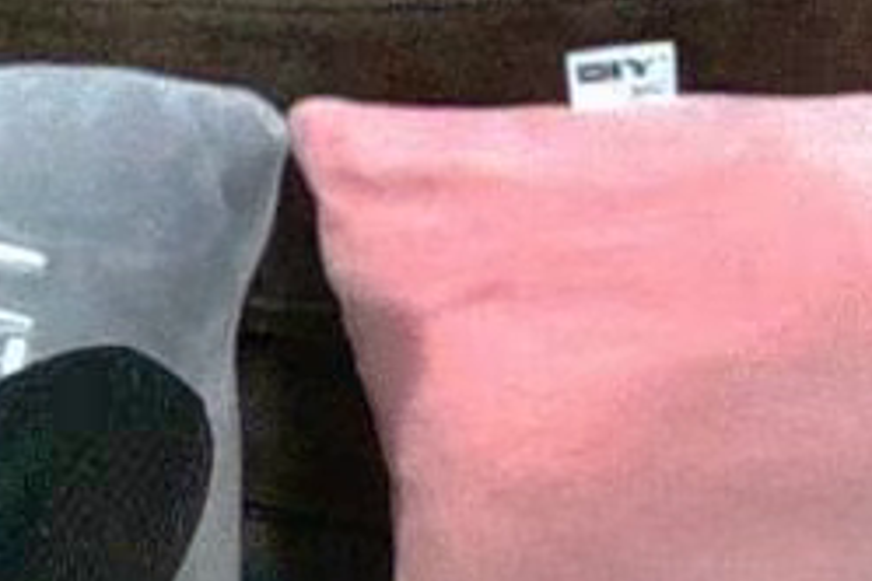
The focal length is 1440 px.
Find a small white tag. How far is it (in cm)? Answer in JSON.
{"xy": [621, 75], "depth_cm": 38.4}
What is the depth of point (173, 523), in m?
0.096
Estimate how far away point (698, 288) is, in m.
0.347
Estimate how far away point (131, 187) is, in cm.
30.9
